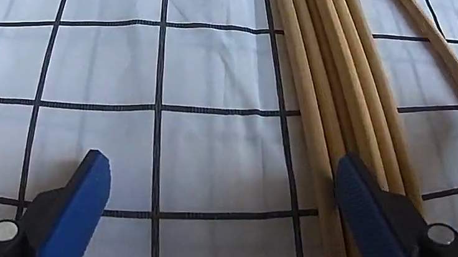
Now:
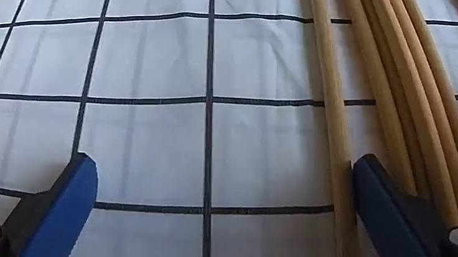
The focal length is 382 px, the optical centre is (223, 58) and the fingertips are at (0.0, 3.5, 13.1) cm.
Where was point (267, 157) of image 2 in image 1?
[213, 165]
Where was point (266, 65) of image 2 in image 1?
[214, 74]
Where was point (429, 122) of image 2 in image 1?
[368, 133]
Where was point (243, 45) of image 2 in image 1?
[192, 54]
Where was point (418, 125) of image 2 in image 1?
[357, 135]
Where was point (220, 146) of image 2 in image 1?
[168, 152]
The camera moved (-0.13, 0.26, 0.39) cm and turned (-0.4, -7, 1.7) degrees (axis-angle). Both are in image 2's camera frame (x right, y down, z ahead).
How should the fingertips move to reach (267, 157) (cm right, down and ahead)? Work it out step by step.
Same point in image 1: (213, 165)
Lens distortion: small
Without the rotation = (213, 165) rotated by (0.4, 7, -1.7) degrees = (263, 162)
Shift in y = 162 - 157 = 5 px, too small to triangulate
Depth by eye ≈ 12.3 cm
Right of the camera = (x - centre x) * depth / focal length = (267 - 223) * 12.3 / 382 = 1.4 cm
Down from the camera = (y - centre y) * depth / focal length = (157 - 58) * 12.3 / 382 = 3.2 cm
From the fingertips = (right, down, depth) - fingertips = (1.4, 3.2, 12.3) - (0.0, 3.5, 13.1) = (1.4, -0.3, -0.8) cm
Would the fingertips close on that exact spot? yes
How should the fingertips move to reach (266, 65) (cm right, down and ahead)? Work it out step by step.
Same point in image 1: (214, 74)
Lens distortion: small
Without the rotation = (214, 74) rotated by (0.4, 7, -1.7) degrees = (261, 71)
Shift in y = 71 - 65 = 6 px, too small to triangulate
Depth by eye ≈ 14.3 cm
Right of the camera = (x - centre x) * depth / focal length = (266 - 223) * 14.3 / 382 = 1.6 cm
Down from the camera = (y - centre y) * depth / focal length = (65 - 58) * 14.3 / 382 = 0.3 cm
From the fingertips = (right, down, depth) - fingertips = (1.6, 0.3, 14.3) - (0.0, 3.5, 13.1) = (1.6, -3.2, 1.2) cm
Would the fingertips close on that exact spot? no
